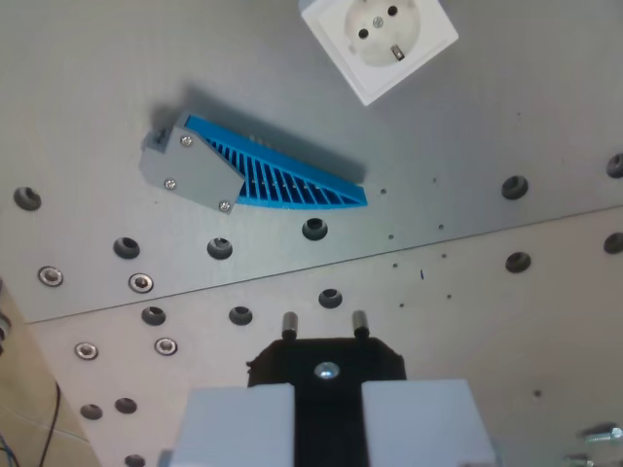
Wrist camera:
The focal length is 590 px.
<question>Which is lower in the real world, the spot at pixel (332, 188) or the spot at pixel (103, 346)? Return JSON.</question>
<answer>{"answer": "spot at pixel (103, 346)"}</answer>
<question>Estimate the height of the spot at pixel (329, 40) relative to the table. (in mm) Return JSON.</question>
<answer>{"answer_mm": 50}</answer>
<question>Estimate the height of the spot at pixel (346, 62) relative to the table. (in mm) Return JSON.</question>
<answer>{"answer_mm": 50}</answer>
